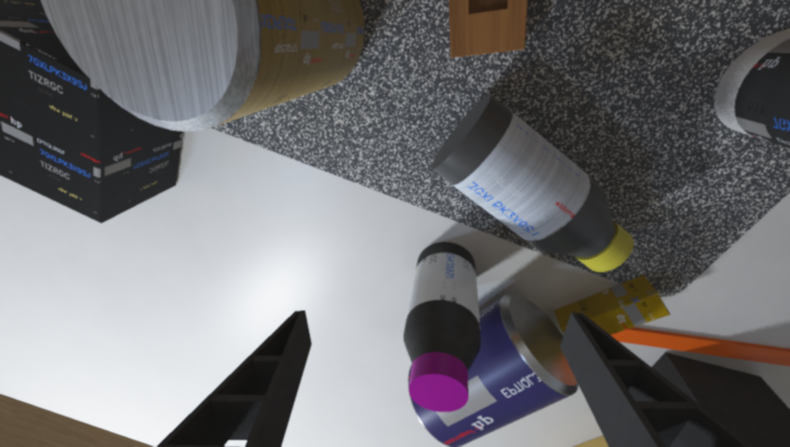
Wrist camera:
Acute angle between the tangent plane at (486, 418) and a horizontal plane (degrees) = 0°
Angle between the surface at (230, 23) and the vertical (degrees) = 90°
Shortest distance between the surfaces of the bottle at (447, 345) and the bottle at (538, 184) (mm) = 43 millimeters
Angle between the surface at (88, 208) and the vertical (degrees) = 90°
